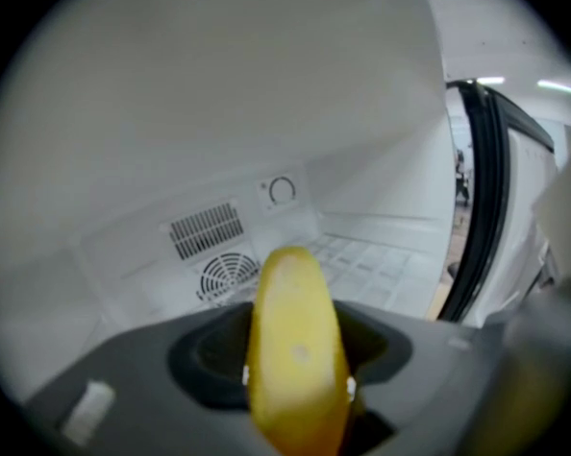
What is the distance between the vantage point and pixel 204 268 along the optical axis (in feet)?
0.528

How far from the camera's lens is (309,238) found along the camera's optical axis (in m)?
0.253

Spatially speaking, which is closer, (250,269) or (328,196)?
(250,269)

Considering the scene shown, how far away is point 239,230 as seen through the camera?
7.25 inches

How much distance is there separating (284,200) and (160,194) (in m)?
0.159

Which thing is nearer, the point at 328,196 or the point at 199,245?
the point at 199,245

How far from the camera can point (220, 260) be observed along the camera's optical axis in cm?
17.0

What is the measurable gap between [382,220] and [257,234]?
167 mm

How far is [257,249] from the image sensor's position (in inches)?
7.88

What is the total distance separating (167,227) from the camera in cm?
13.6

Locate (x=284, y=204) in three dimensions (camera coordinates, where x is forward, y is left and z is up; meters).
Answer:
(0.219, 0.002, 0.035)

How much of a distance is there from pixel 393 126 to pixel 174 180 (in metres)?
0.201

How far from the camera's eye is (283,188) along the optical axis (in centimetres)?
21.5

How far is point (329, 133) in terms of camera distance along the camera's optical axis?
0.348ft

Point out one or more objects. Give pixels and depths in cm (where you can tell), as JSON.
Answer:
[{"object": "vent grille", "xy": [212, 237], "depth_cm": 16.6}, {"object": "white wire shelf", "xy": [367, 259]}, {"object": "yellow corn", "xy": [295, 341]}]

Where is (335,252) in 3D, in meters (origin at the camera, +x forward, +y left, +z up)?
(0.197, -0.070, -0.035)

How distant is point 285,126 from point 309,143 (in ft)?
0.156

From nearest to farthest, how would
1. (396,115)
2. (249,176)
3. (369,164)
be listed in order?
(396,115)
(369,164)
(249,176)
